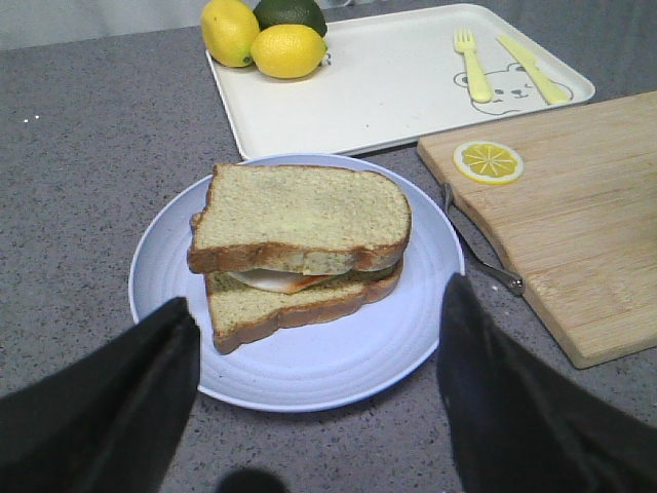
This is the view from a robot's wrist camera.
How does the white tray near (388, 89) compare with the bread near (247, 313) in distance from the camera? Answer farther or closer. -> Farther
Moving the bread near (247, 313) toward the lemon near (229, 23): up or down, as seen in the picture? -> Up
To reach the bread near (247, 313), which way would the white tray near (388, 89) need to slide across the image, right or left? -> Left
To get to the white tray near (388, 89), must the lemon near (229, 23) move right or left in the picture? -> Right
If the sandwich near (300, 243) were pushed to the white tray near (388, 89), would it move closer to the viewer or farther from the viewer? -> Farther
